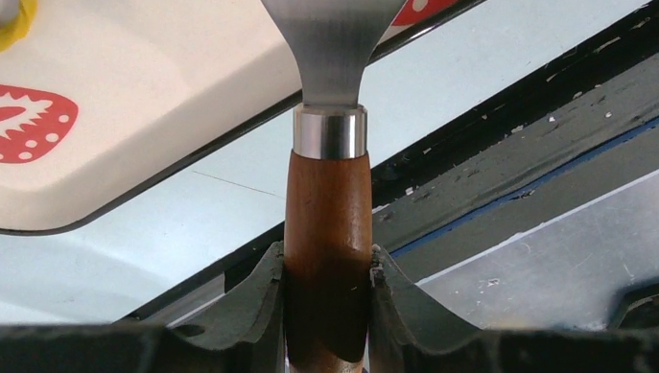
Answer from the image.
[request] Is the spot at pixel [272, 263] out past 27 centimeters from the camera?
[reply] No
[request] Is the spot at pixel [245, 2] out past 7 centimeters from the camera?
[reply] Yes
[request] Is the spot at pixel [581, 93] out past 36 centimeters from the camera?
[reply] No
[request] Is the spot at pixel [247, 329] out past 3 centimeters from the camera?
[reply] Yes
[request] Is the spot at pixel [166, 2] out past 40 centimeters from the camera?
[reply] No
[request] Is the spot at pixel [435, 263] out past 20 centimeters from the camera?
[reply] Yes
